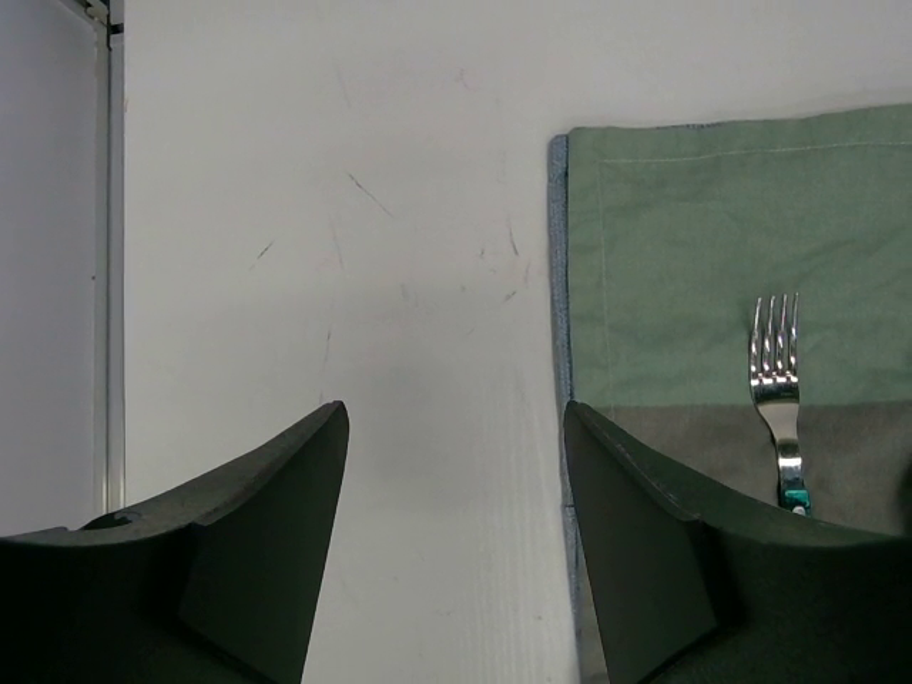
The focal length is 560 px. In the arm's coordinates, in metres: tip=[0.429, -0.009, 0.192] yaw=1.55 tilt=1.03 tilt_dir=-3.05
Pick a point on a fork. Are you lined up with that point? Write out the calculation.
Fork: pixel (774, 335)
Going straight down, the gripper lands at: (514, 420)
Offset right in the picture ~ 0.140 m
Offset up in the picture ~ 0.044 m
Picture right, in the arm's axes = (cos(yaw), sin(yaw)) = (cos(1.55), sin(1.55)) = (0.021, 1.000)
Picture up, in the arm's axes = (-sin(yaw), cos(yaw)) = (-1.000, 0.021)
Move = offset right * picture right + offset up * picture up = 0.140 * (0.021, 1.000) + 0.044 * (-1.000, 0.021) = (-0.041, 0.141) m
New position = tip + move = (0.429, -0.009) + (-0.041, 0.141) = (0.388, 0.132) m
Length of the move = sqrt((-0.041)**2 + 0.141**2) = 0.147 m
Lined up (within 0.02 m)? 0.147 >= 0.02, so no
